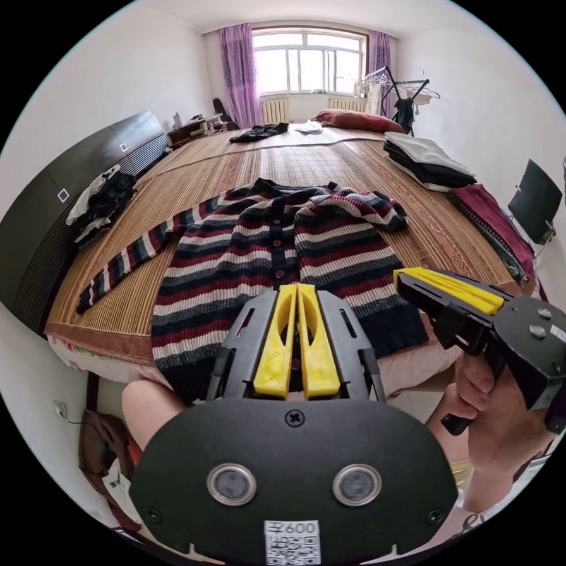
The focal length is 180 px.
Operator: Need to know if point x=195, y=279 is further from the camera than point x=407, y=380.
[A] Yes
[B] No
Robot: [A]
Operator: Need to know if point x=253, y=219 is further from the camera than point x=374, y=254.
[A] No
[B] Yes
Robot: [B]
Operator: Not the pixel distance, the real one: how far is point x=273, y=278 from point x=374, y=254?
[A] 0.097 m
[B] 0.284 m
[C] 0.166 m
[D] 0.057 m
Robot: [B]
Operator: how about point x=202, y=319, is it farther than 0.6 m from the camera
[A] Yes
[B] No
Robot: [B]
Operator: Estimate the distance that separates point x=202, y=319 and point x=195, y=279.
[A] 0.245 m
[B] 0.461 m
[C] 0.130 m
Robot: [C]
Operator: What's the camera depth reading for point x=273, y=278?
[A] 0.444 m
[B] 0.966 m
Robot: [A]
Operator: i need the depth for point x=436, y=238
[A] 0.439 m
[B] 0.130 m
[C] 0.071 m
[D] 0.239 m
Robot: [A]
